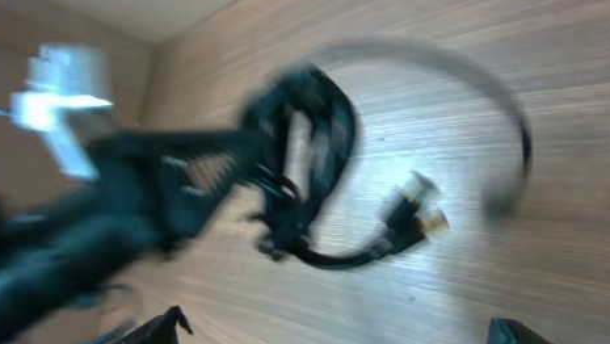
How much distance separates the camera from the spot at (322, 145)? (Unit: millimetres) 250 mm
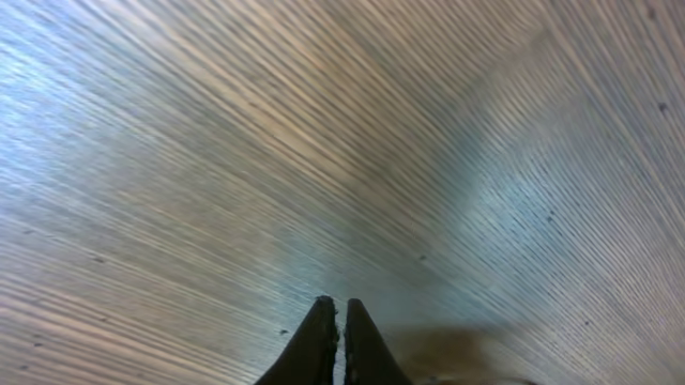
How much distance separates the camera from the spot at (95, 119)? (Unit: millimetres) 120 mm
